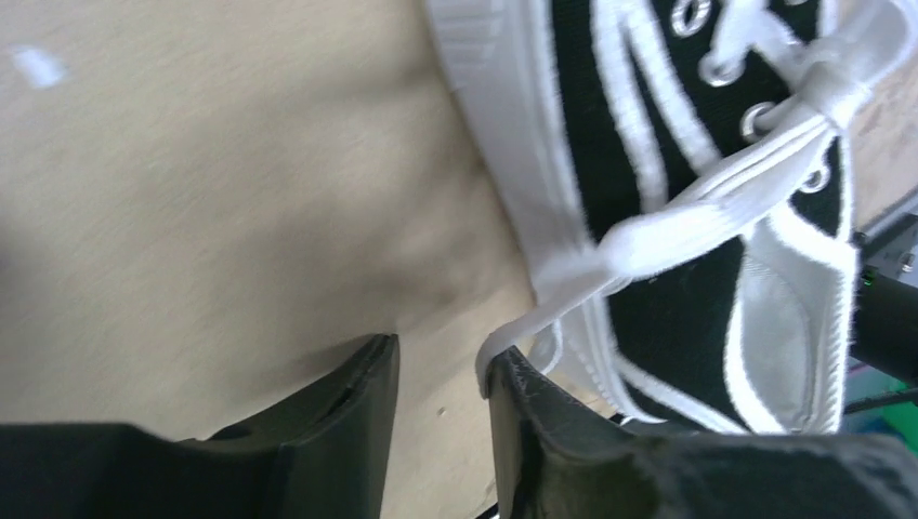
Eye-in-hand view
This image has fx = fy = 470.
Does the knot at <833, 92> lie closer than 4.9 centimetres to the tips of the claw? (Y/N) N
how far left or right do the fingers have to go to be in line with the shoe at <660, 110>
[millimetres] Estimate: 49 millimetres to the right.
